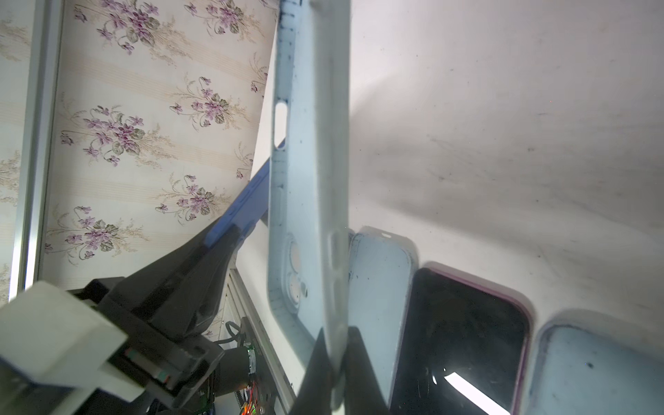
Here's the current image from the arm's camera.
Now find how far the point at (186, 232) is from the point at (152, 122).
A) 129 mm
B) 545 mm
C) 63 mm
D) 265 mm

D

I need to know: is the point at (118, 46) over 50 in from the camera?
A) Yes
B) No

B

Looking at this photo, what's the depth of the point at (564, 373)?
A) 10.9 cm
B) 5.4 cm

A

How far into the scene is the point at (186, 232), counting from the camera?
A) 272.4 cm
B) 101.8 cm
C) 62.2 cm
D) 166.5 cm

C

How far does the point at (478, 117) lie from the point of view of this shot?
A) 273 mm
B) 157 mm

B

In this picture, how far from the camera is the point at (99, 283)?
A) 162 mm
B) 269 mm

A

